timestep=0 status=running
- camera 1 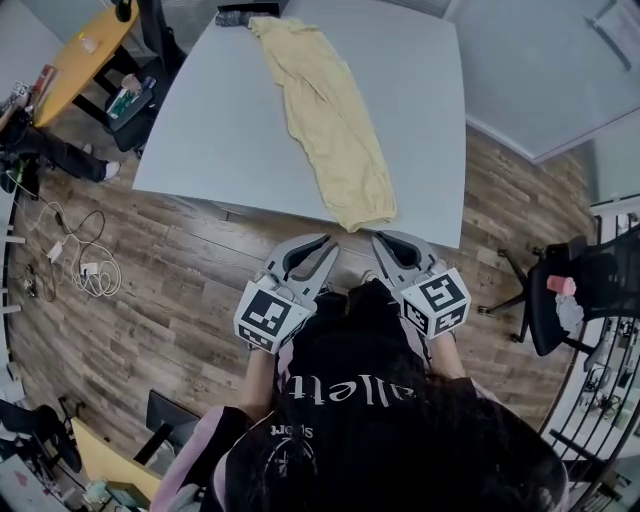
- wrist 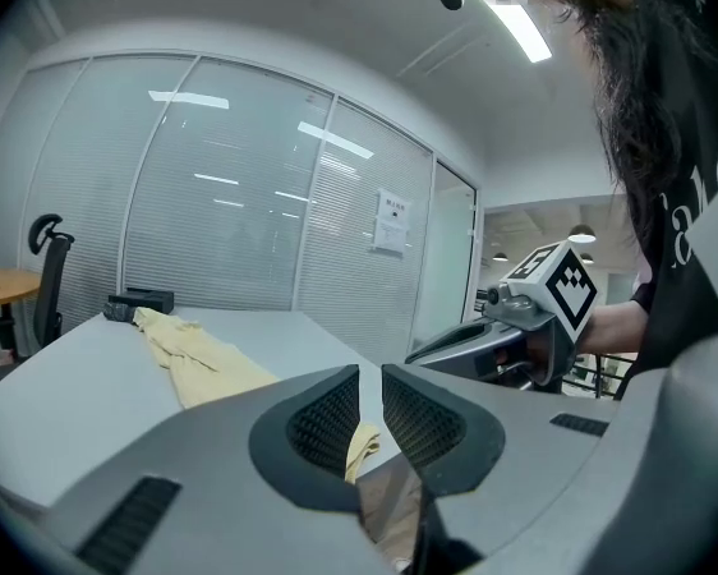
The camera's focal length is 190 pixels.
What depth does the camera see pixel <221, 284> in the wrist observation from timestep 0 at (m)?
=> About 0.99 m.
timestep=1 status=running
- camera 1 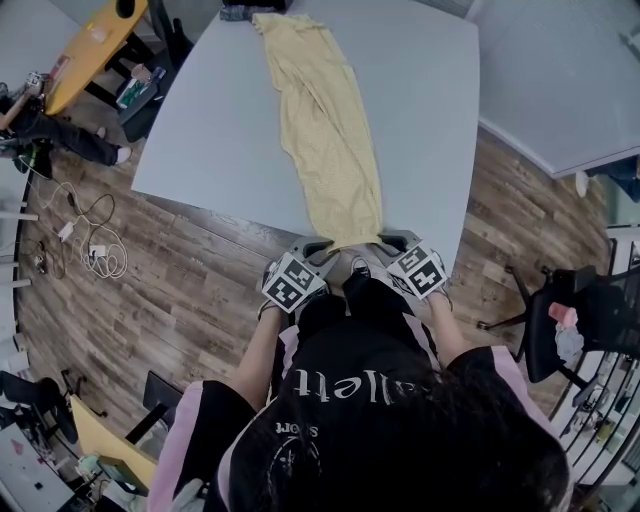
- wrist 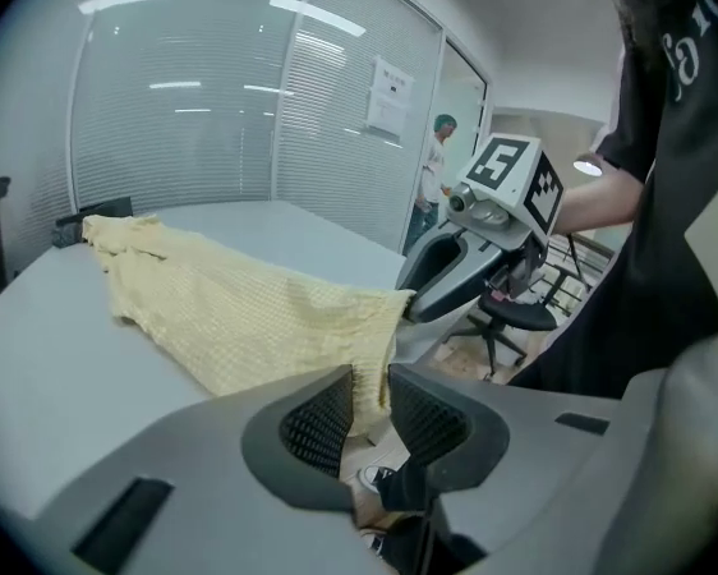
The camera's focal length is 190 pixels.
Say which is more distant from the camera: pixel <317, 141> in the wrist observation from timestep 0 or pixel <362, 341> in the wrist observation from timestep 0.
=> Pixel <362, 341> in the wrist observation from timestep 0.
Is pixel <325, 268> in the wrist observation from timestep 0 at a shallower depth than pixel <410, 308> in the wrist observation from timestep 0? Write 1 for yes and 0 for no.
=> 1
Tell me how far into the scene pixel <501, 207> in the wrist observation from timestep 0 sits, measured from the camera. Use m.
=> About 1.98 m.
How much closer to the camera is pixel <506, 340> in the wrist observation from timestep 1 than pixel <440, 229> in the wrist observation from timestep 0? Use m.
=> 0.71 m.
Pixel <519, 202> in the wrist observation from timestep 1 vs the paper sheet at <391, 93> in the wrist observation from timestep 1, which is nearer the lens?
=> Pixel <519, 202> in the wrist observation from timestep 1.
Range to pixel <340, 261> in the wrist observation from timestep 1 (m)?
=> About 0.39 m.
